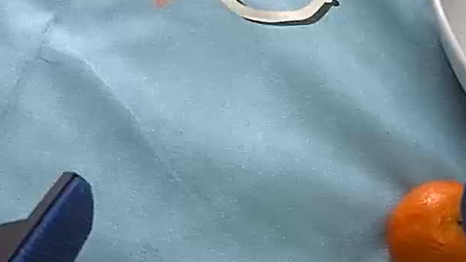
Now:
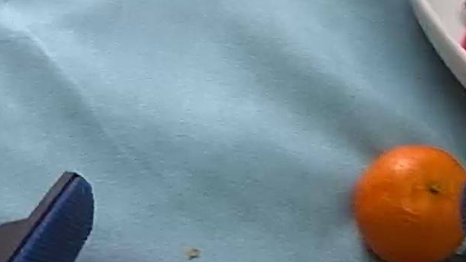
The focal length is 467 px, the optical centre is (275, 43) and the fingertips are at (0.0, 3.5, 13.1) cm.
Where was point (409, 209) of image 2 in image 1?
[438, 238]
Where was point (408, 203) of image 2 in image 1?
[437, 233]
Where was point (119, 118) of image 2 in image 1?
[170, 144]
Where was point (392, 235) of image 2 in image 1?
[420, 261]
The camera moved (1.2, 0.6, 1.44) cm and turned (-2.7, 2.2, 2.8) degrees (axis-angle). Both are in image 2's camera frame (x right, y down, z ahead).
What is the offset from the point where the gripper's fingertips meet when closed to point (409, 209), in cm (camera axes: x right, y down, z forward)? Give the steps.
Match in image 1: (438, 238)
Lens distortion: too large to triangulate
Estimated depth ≈ 14.1 cm
Right of the camera ≈ 4.4 cm
Down from the camera ≈ 5.4 cm
From the fingertips = (right, down, depth) - fingertips = (4.4, 5.4, 14.1) - (0.0, 3.5, 13.1) = (4.4, 1.9, 1.0) cm
Between the fingers? no
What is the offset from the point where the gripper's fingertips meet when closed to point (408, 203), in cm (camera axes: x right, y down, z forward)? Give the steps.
Match in image 1: (437, 233)
Lens distortion: too large to triangulate
Estimated depth ≈ 14.2 cm
Right of the camera ≈ 4.4 cm
Down from the camera ≈ 5.2 cm
From the fingertips = (right, down, depth) - fingertips = (4.4, 5.2, 14.2) - (0.0, 3.5, 13.1) = (4.4, 1.7, 1.1) cm
Between the fingers? no
